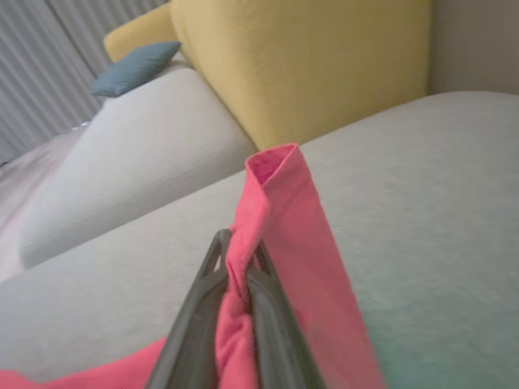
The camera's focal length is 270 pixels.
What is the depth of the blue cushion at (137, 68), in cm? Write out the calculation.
Actual span ≈ 51.0 cm
Edges: (100, 96), (173, 41)
Apparent span = √((173 − 100)² + (96 − 41)²) = 91 px
Depth = focal length × actual span / apparent span = 270 × 51.0 / 91 = 151.3 cm
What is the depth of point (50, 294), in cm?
30.0
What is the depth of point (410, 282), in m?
0.17
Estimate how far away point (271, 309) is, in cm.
6.9
